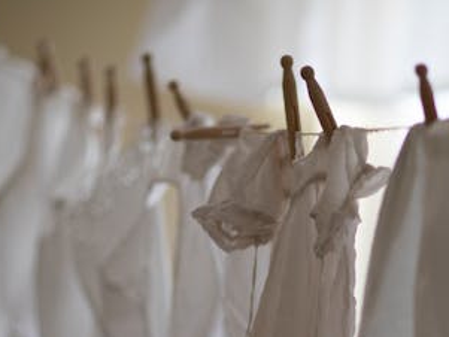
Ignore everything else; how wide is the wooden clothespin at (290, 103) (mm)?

I'd put it at 14 mm.

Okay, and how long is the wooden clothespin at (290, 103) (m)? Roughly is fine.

0.10 m, roughly.

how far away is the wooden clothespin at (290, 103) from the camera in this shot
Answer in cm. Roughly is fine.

It's roughly 194 cm from the lens.

